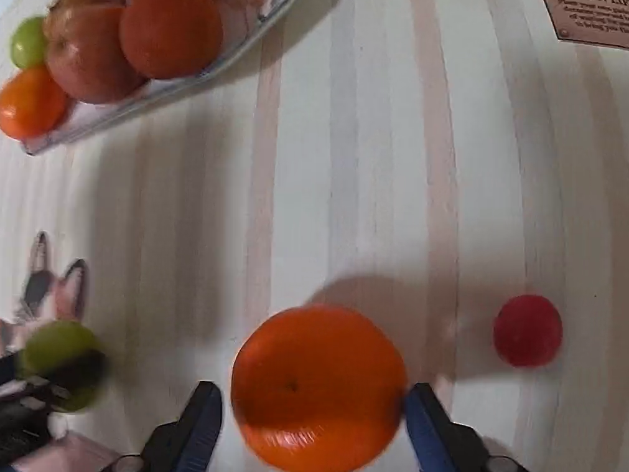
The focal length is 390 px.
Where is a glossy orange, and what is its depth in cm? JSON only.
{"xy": [319, 381], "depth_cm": 11.2}
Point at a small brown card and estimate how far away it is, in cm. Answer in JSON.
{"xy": [578, 13], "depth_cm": 11.6}
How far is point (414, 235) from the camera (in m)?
0.149
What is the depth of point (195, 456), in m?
0.086
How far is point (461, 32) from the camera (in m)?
0.139
